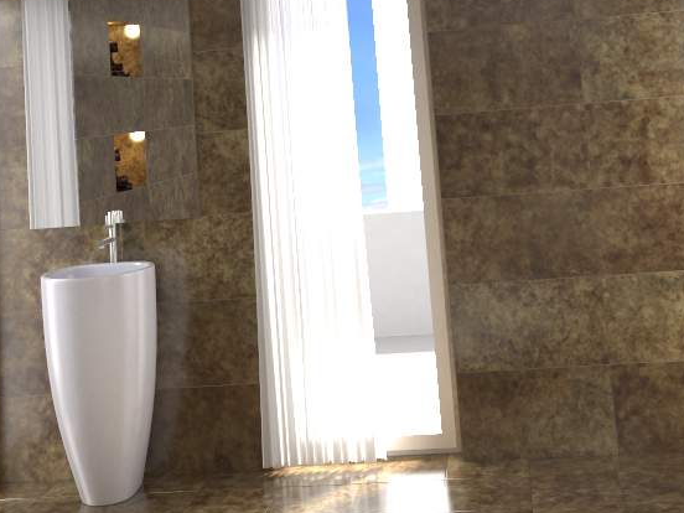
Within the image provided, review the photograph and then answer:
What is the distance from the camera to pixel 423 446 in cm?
491

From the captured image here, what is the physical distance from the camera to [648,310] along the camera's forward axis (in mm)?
4586

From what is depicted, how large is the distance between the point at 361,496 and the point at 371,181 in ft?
54.1

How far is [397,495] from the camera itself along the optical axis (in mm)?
4491

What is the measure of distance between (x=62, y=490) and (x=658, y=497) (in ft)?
7.95

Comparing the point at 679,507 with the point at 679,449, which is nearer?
the point at 679,507

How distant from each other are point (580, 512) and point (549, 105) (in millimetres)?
1545

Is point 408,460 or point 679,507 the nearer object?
point 679,507

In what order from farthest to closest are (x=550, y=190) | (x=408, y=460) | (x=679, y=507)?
1. (x=408, y=460)
2. (x=550, y=190)
3. (x=679, y=507)

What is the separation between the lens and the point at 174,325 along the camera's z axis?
4880mm

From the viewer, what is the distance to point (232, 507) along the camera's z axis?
4.53m

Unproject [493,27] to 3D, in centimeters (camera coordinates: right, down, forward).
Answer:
(65, -96, 450)

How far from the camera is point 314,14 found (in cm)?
456

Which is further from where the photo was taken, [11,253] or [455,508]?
[11,253]

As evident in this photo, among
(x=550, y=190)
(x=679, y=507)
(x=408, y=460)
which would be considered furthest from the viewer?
(x=408, y=460)

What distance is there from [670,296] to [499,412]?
853mm

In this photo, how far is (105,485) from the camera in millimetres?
4650

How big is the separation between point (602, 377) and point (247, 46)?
80.0 inches

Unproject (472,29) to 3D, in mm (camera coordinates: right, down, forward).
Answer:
(560, -953, 4512)

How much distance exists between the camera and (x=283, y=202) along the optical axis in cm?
469

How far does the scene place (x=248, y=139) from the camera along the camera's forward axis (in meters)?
4.72

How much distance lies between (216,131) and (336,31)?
0.69m

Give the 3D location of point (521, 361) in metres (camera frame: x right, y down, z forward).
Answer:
(0.75, 0.42, 4.69)
